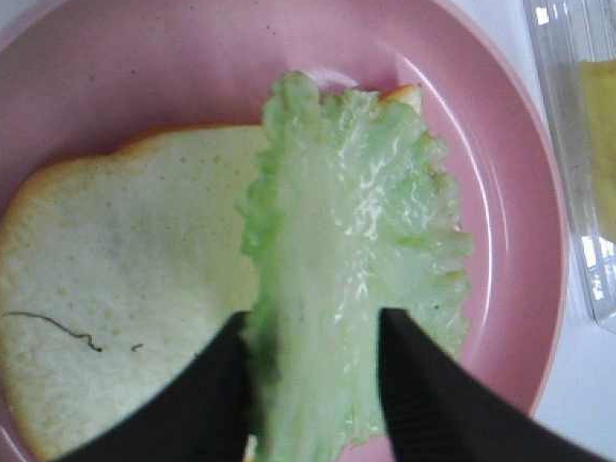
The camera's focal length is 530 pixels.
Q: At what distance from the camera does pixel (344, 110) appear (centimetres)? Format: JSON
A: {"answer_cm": 14.8}
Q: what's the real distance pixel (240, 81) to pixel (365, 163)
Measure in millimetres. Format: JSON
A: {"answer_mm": 47}
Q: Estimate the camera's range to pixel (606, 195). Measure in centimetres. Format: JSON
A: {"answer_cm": 21.7}
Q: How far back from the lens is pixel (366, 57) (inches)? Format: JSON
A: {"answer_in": 6.8}
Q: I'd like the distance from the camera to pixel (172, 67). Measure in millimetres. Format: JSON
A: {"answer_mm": 150}
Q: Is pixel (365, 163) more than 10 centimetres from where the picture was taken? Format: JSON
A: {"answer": true}
